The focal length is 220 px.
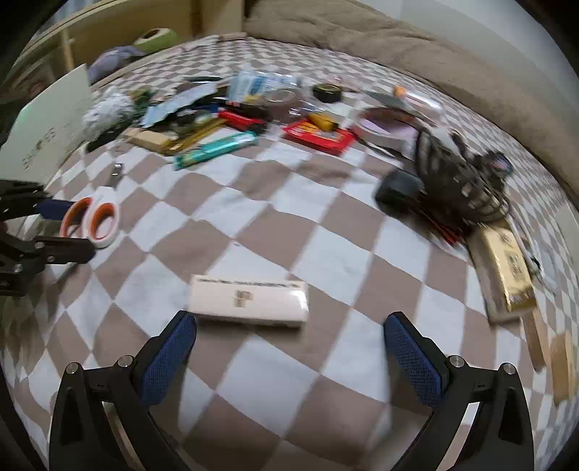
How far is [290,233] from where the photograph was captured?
137mm

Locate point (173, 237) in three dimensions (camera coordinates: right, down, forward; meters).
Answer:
(-0.076, -0.008, 0.130)

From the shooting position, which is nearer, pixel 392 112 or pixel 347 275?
pixel 347 275

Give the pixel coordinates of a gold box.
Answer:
(508, 267)

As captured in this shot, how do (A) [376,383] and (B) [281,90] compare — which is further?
(B) [281,90]

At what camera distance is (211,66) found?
0.36m

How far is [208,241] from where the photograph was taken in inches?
5.13

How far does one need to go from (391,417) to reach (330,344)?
5.3 centimetres

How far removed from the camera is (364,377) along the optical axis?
0.09 meters

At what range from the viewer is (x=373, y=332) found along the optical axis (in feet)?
0.35

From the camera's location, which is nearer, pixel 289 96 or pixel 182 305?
pixel 182 305

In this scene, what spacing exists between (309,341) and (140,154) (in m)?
0.24

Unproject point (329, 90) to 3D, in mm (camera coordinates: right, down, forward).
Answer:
(54, -229, 260)

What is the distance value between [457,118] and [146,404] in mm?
587

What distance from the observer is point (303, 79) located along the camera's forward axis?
0.31m

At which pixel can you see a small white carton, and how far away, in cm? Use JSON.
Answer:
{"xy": [250, 301], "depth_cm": 9.7}

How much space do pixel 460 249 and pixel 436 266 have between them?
0.04 metres

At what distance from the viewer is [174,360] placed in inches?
3.06

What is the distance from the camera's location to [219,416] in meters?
0.08
